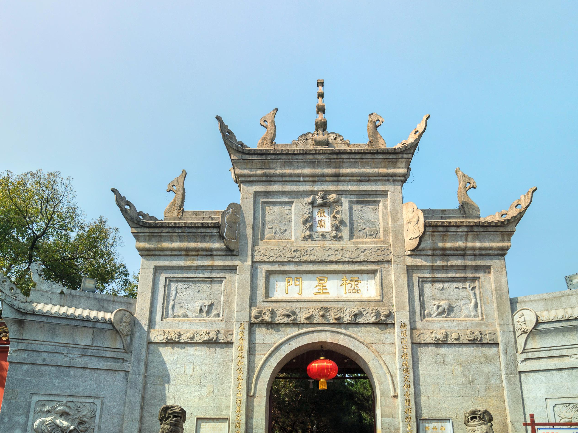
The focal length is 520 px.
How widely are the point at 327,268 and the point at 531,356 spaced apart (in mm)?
4274

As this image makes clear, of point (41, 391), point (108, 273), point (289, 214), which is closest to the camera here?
point (41, 391)

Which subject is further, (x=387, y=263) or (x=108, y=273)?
(x=108, y=273)

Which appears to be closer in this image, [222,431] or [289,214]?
[222,431]

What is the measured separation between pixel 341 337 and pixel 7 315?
622 centimetres

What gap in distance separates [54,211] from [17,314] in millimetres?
10280

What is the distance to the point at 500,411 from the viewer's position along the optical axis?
938 centimetres

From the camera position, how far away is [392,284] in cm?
1036

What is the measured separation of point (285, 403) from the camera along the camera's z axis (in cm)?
2155

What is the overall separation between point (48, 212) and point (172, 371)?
11423 millimetres

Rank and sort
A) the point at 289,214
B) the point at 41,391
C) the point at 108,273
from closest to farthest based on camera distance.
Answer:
the point at 41,391
the point at 289,214
the point at 108,273

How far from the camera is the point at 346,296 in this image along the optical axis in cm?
1036

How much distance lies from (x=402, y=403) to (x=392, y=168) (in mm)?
4915

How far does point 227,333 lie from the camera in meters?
10.1

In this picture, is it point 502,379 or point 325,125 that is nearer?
point 502,379

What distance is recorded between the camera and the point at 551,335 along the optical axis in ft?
31.1

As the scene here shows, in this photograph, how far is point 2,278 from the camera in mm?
9745

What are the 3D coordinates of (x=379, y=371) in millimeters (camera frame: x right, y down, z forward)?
(1748, 2986, 9708)

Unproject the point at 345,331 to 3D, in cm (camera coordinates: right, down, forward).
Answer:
(111, 228, 1004)

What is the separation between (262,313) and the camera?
33.4ft

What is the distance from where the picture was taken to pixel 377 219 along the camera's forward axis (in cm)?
1102

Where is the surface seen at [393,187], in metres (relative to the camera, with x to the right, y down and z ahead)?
(2.29, -0.61, 11.20)

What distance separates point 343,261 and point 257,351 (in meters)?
2.51
